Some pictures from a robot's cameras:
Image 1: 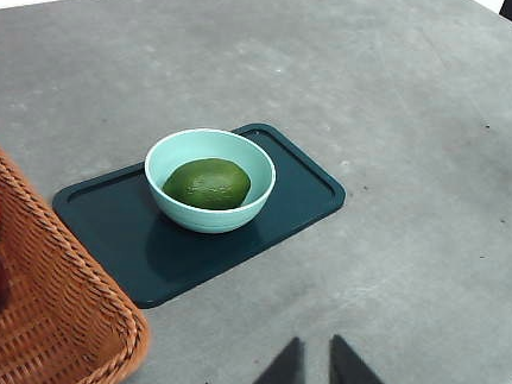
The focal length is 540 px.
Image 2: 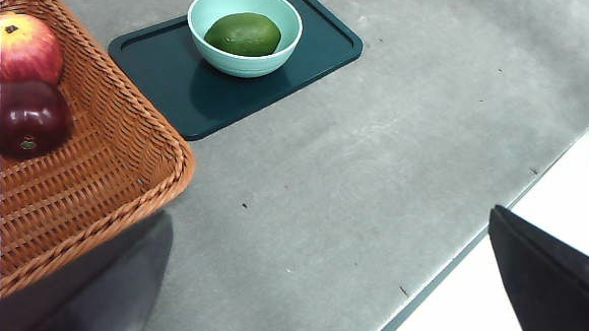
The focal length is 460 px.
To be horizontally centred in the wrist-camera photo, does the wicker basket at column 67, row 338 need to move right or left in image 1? right
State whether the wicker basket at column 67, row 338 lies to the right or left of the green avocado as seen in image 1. left
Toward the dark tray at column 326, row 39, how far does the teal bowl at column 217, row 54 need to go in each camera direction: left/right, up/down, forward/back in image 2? right by 11.0 cm, up by 3.2 cm and forward by 11.3 cm
